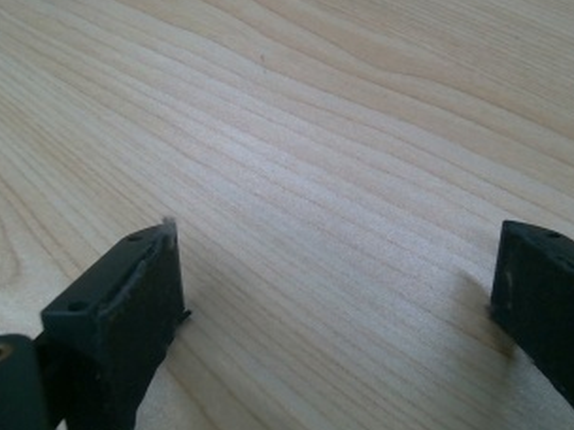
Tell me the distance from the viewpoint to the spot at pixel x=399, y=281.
0.109 m
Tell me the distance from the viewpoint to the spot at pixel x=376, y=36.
0.157 m
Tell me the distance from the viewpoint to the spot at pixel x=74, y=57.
0.153 m
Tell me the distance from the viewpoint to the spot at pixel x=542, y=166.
0.126 m
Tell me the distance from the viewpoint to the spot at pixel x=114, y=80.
0.147 m
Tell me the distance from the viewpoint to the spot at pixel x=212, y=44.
0.156 m
